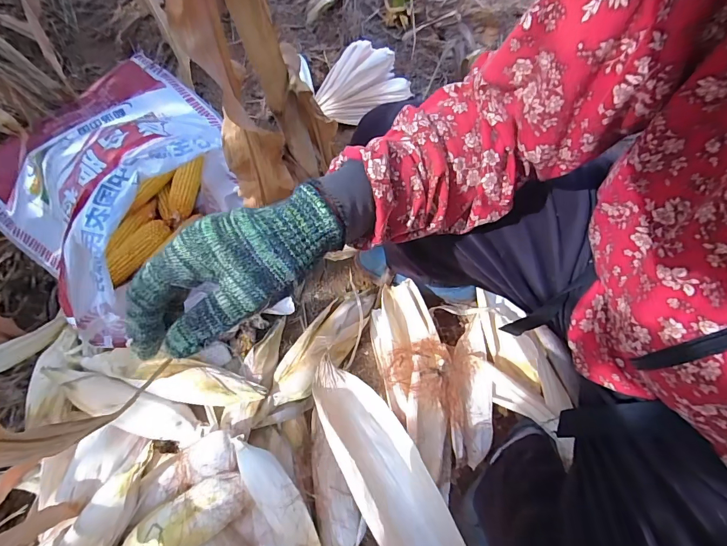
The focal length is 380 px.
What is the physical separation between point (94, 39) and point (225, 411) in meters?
1.209

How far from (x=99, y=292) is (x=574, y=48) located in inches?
26.19

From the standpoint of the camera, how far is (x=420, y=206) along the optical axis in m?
0.305

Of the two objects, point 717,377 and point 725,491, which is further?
point 725,491

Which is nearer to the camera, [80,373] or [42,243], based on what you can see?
[80,373]

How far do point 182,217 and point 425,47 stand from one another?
77.8 centimetres

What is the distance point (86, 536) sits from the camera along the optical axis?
0.551m

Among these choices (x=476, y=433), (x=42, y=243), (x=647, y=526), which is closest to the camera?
(x=647, y=526)

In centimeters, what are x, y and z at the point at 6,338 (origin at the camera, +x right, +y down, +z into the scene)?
(-65.7, 12.1, 70.4)

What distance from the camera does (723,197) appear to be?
0.201m

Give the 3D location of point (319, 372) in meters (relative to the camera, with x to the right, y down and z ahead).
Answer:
(-0.038, 0.087, 0.334)

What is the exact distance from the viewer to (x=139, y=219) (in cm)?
84.4

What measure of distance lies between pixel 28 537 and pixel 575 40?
82.2cm

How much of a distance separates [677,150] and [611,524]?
32.1cm

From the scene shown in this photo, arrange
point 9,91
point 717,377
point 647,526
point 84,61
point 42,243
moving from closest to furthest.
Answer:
point 717,377 → point 647,526 → point 42,243 → point 9,91 → point 84,61

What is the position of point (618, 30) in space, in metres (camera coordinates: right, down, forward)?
(0.140, -0.133, 0.210)

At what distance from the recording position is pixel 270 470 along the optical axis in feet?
1.813

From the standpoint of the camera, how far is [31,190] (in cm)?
84.7

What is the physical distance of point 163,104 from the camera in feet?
3.085

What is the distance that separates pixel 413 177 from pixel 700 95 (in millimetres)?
167

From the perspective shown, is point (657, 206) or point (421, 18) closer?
point (657, 206)

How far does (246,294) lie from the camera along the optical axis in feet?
0.790

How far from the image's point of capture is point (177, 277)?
0.238 metres
